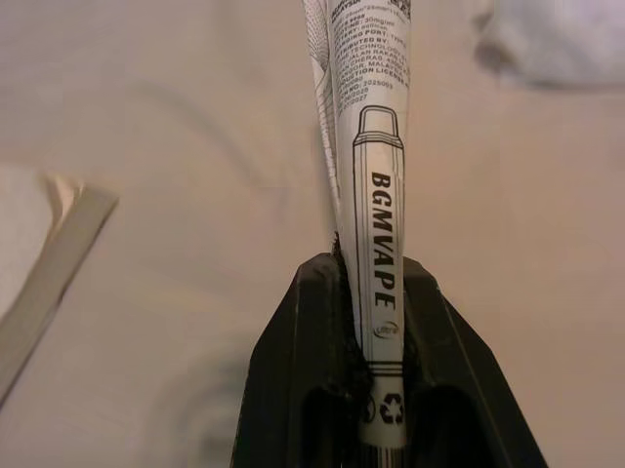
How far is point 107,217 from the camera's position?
0.534 ft

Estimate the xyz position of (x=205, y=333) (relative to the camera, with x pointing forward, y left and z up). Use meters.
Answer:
(0.128, 0.035, -0.034)

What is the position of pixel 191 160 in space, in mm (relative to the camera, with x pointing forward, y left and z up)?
(165, 50, 29)

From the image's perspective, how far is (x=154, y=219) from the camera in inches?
6.13

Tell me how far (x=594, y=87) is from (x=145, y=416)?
180mm

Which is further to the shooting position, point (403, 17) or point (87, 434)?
point (87, 434)

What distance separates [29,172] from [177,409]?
12.2cm

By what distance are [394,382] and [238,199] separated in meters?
0.099

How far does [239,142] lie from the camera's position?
162 millimetres

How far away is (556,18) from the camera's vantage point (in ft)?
0.436

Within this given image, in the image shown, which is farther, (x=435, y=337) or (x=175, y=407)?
(x=175, y=407)

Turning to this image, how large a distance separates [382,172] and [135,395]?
0.110 metres

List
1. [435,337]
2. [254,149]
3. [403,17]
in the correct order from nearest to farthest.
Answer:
[435,337] → [403,17] → [254,149]

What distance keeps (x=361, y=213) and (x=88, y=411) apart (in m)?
0.120

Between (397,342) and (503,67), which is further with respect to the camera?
(503,67)

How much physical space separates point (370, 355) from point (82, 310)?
0.125 metres

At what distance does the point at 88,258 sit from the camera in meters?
0.156

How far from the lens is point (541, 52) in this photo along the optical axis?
0.453 feet

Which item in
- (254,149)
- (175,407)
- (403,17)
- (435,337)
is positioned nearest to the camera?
(435,337)

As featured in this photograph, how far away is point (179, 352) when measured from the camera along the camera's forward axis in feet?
0.421

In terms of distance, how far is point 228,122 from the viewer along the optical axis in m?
0.170

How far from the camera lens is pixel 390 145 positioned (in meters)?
0.073

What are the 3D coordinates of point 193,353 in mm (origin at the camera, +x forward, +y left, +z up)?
(127, 38, -40)
